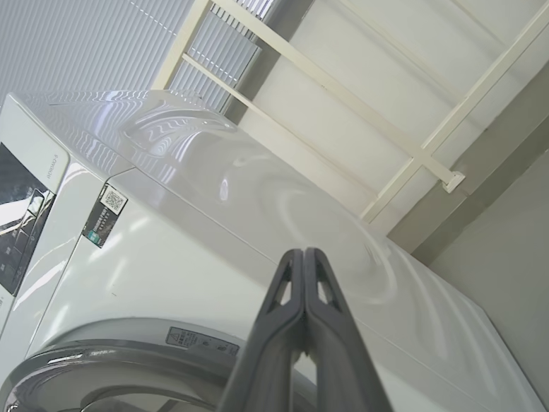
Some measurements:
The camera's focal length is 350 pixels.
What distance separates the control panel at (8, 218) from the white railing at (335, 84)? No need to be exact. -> 33 in.
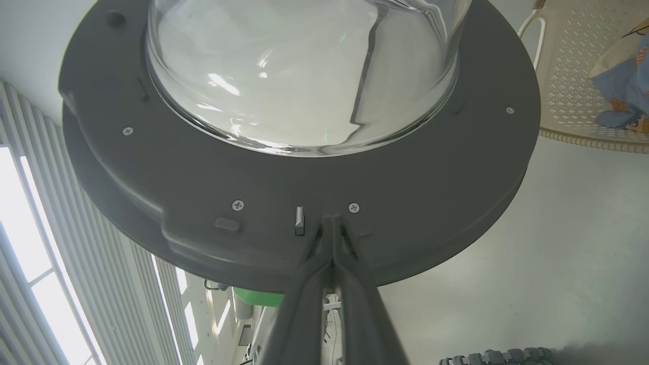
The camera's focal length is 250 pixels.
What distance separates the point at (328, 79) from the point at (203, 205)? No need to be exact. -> 3 in.
